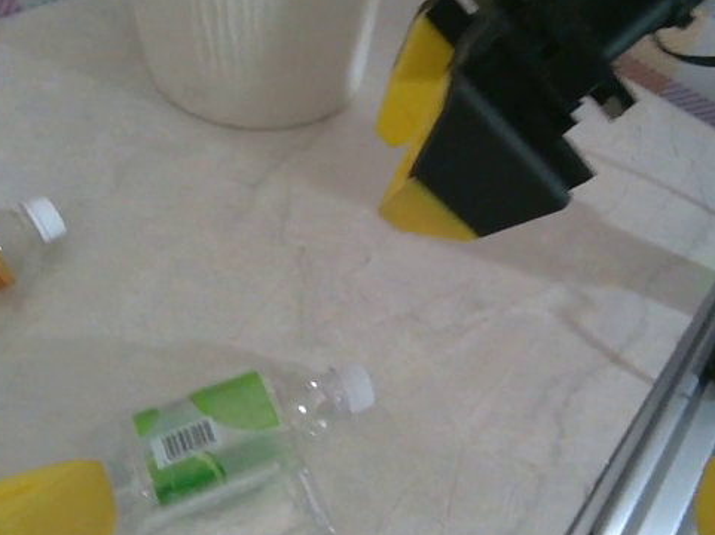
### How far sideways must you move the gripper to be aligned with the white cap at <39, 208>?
0.249 metres to the left

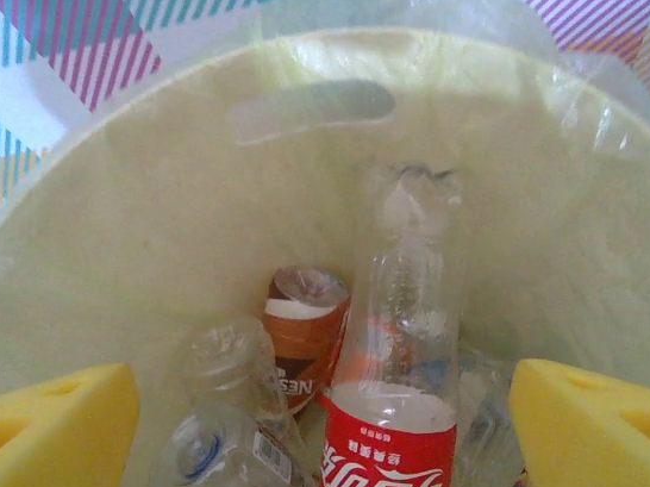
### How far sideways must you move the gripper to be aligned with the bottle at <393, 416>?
0.032 metres to the right

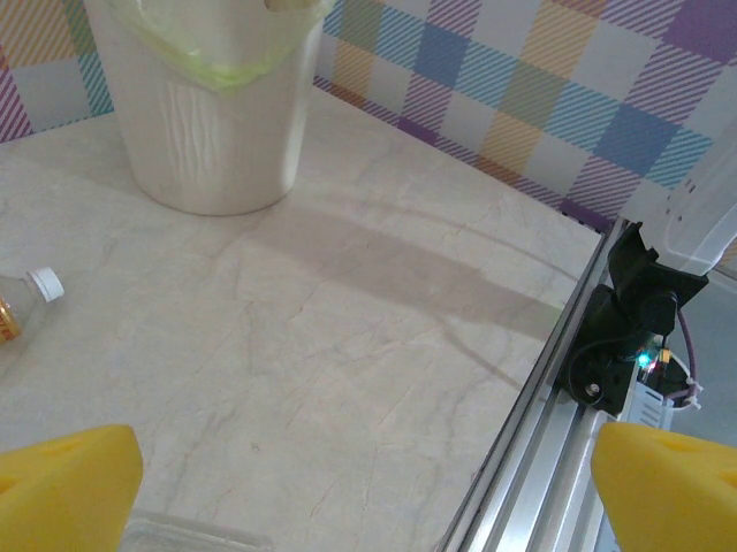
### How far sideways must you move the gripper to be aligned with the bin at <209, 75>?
0.144 metres to the left

